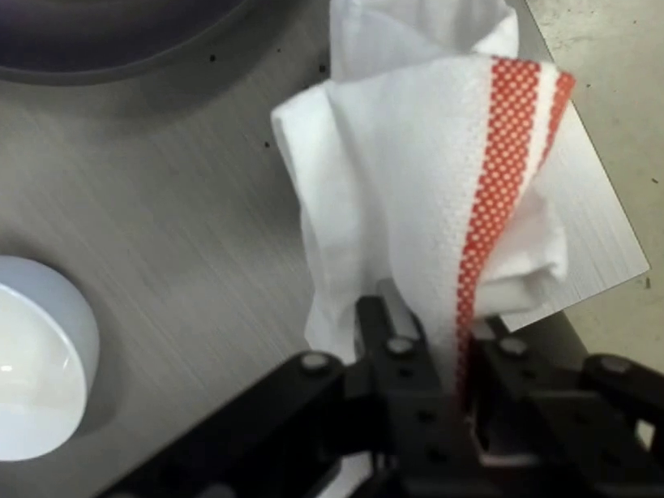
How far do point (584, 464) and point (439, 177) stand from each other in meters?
0.062

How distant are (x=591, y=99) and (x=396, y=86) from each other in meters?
1.270

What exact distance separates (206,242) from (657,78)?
47.09 inches

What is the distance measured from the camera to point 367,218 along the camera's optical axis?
149 millimetres

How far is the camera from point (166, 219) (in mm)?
373

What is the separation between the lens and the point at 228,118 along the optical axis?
1.131ft

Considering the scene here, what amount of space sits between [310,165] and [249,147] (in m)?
0.209

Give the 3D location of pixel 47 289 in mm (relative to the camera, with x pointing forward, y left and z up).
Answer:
(338, 165, -24)

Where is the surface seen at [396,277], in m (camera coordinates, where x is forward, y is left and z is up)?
(0.142, -0.015, -0.007)

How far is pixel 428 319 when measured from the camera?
0.137 meters

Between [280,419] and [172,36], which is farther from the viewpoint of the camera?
[172,36]

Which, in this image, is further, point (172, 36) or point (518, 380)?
point (172, 36)

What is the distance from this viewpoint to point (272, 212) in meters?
0.367

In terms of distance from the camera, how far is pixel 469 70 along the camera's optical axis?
0.126 meters

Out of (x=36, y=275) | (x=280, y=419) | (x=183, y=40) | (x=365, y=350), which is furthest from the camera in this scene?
(x=36, y=275)

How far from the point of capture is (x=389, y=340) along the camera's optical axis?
13.4cm

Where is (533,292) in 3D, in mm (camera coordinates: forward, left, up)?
(144, -48, -10)

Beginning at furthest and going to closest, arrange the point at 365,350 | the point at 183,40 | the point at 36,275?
the point at 36,275 → the point at 183,40 → the point at 365,350

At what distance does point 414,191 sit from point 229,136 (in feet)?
0.779

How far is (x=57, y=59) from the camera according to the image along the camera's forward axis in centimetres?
29.4

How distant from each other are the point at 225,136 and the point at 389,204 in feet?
0.754

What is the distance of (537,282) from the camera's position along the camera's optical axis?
0.143 m

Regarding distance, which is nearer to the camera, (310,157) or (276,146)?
(310,157)
